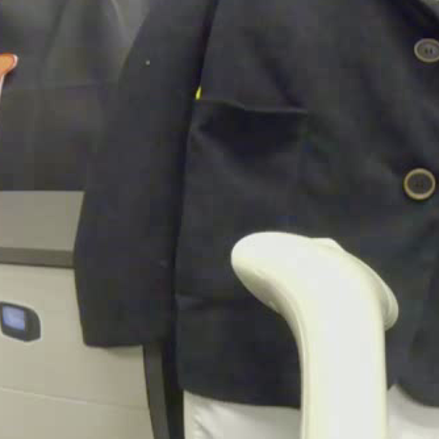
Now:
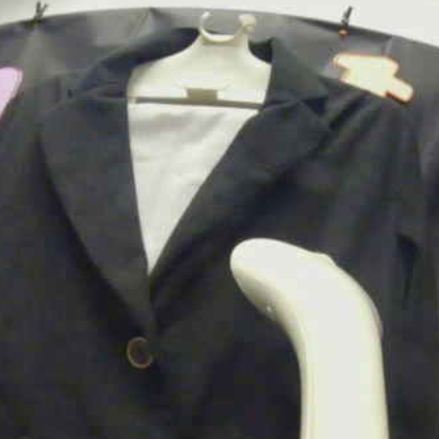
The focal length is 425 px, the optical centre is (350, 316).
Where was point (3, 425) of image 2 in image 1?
[268, 96]
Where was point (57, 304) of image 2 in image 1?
[351, 8]
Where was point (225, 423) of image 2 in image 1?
out of view
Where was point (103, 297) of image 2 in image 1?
[399, 11]
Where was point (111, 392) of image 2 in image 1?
[402, 77]
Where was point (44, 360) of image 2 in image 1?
[333, 45]
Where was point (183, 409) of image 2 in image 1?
out of view
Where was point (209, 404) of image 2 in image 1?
out of view
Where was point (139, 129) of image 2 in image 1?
out of view
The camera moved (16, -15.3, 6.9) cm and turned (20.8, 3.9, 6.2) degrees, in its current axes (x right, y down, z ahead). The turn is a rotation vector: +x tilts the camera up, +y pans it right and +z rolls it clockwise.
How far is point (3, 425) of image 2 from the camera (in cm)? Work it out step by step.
Same point in image 1: (268, 96)
Lens distortion: too large to triangulate
Depth by eye ≈ 21.2 cm
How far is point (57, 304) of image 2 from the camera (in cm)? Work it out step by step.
Same point in image 1: (351, 8)
Lens distortion: too large to triangulate
Depth by eye ≈ 23.9 cm
